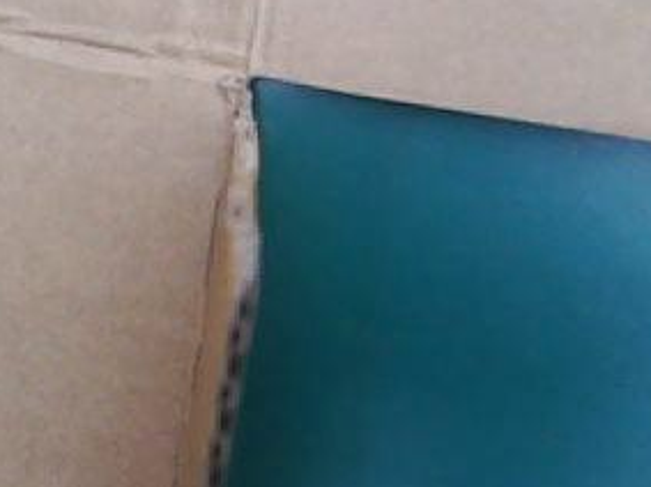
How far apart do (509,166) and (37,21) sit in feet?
0.237

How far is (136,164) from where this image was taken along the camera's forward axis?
6.71 inches

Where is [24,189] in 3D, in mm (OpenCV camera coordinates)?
(-47, -8, 173)

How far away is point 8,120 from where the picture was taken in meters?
0.172

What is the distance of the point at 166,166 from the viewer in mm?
170

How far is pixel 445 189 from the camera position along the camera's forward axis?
16.6 centimetres

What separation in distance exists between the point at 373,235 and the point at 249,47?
0.108 ft

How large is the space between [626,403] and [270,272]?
5.5 cm

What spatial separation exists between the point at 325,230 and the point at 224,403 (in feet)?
0.101

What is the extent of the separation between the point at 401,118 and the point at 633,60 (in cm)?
3.1

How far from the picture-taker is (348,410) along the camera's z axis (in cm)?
17.4

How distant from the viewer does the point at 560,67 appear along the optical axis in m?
0.162

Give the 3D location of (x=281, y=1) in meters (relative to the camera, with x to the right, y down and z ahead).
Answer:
(-0.006, -0.035, 0.164)

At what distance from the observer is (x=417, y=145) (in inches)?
6.53

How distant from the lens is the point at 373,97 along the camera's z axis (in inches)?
6.52

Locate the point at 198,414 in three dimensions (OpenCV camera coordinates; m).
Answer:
(-0.020, 0.027, 0.174)

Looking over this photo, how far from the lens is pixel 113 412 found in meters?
0.177
